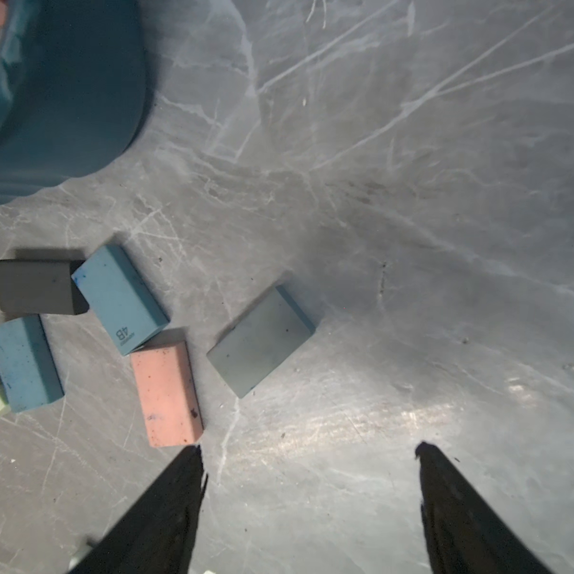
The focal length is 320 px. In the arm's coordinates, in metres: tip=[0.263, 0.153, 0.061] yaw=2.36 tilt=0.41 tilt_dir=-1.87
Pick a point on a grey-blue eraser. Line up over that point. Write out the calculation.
Grey-blue eraser: at (111, 285)
Going straight down, the gripper lands at: (335, 388)
Error right in the image: about -0.103 m
Error up in the image: about 0.043 m
Image right, in the arm's axes = (cos(yaw), sin(yaw)) = (cos(2.36), sin(2.36)) = (-0.710, 0.704)
Image up, in the arm's axes = (-sin(yaw), cos(yaw)) = (-0.704, -0.710)
Move = error right * image right + error up * image up = -0.103 * (-0.710, 0.704) + 0.043 * (-0.704, -0.710) = (0.043, -0.103) m
Target = tip + move = (0.263, 0.153) + (0.043, -0.103) = (0.306, 0.050) m
Distance to move = sqrt(0.043^2 + (-0.103)^2) = 0.112 m
Already lined up (within 0.02 m)? 0.112 >= 0.02, so no
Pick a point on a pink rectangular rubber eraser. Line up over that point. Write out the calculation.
Pink rectangular rubber eraser: at (162, 363)
Going straight down, the gripper lands at: (335, 388)
Error right in the image: about -0.078 m
Error up in the image: about 0.009 m
Image right, in the arm's axes = (cos(yaw), sin(yaw)) = (cos(2.36), sin(2.36)) = (-0.710, 0.704)
Image up, in the arm's axes = (-sin(yaw), cos(yaw)) = (-0.704, -0.710)
Move = error right * image right + error up * image up = -0.078 * (-0.710, 0.704) + 0.009 * (-0.704, -0.710) = (0.049, -0.061) m
Target = tip + move = (0.263, 0.153) + (0.049, -0.061) = (0.312, 0.092) m
Distance to move = sqrt(0.049^2 + (-0.061)^2) = 0.078 m
Already lined up (within 0.02 m)? 0.078 >= 0.02, so no
